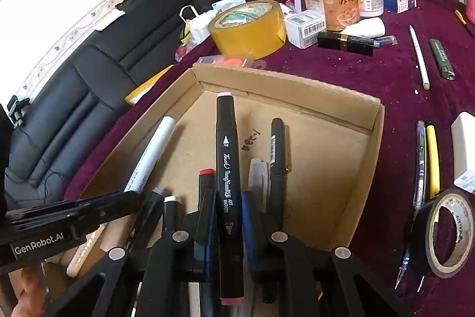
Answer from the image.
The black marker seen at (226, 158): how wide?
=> I'd put it at 1.3cm.
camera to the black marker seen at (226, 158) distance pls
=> 13.2cm or so.
